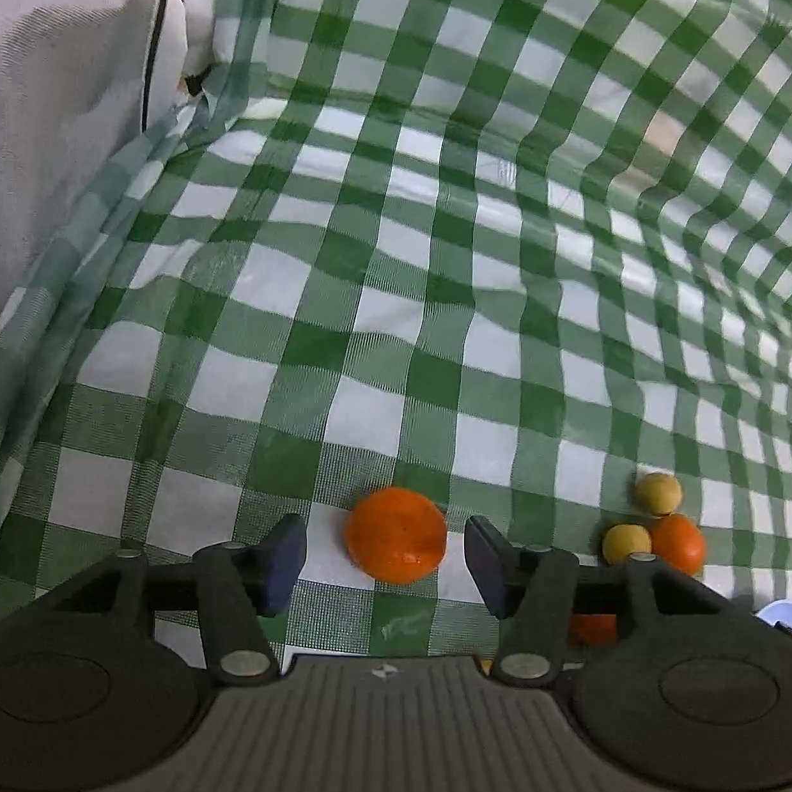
Tell me the distance from the viewpoint to the orange fruit at (395, 535).
[1] 0.276 m
[2] 0.711 m
[3] 0.443 m
[4] 0.172 m
4
how wide the orange fruit at (395, 535) is?
[1] 0.063 m
[2] 0.039 m
2
